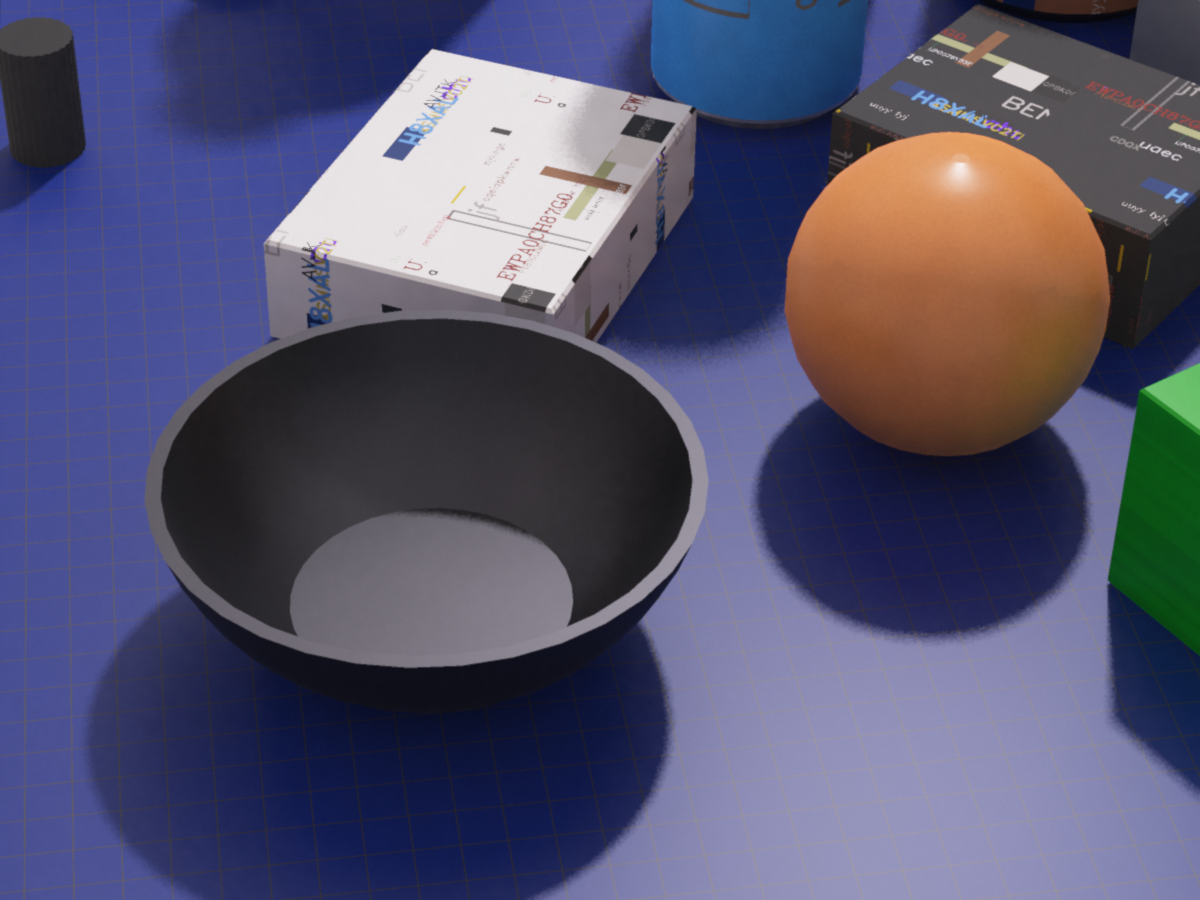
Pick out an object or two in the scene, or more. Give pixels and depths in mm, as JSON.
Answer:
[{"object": "bowl", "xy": [427, 505], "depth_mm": 573}, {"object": "cap", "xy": [41, 92], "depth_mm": 663}]

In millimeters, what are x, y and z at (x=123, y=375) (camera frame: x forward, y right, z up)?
(612, -104, 16)

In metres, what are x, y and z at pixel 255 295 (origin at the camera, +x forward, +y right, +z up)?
(0.636, -0.078, 0.035)

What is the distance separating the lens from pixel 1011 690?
53.9 centimetres

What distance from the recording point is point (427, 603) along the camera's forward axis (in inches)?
21.65

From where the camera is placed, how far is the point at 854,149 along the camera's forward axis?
64.5cm

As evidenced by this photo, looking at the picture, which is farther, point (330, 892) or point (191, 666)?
point (191, 666)

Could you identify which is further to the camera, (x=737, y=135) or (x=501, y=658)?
(x=737, y=135)

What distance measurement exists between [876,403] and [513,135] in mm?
124

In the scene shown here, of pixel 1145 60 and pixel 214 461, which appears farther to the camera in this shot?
pixel 1145 60

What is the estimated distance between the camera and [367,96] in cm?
70.3

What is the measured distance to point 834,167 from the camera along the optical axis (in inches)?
25.64

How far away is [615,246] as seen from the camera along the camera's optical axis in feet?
2.030

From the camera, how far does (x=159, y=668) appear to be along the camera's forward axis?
1.773ft

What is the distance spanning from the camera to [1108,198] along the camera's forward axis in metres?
0.616

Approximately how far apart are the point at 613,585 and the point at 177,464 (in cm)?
8.7

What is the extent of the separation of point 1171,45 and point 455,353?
231 mm

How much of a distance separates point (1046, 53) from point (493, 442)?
181 mm
